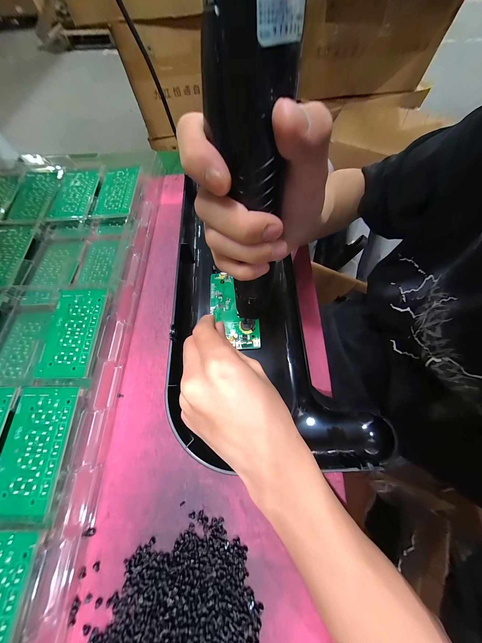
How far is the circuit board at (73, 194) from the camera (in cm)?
35.2
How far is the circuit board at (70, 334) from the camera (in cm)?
25.4
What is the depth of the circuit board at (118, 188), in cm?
34.9
